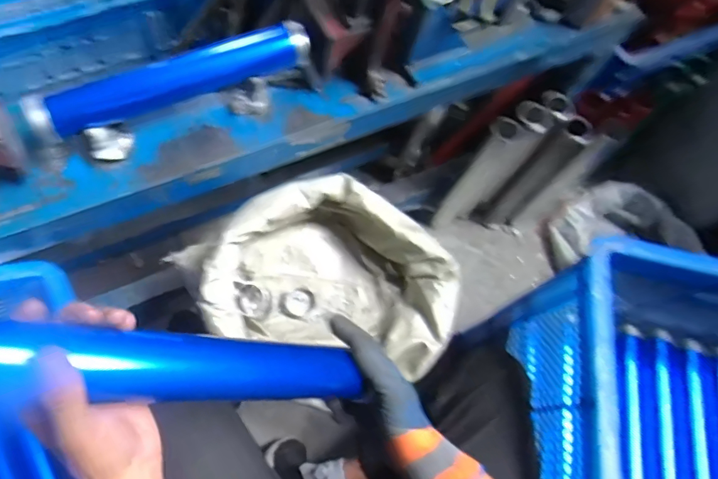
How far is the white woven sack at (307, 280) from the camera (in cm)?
71.8
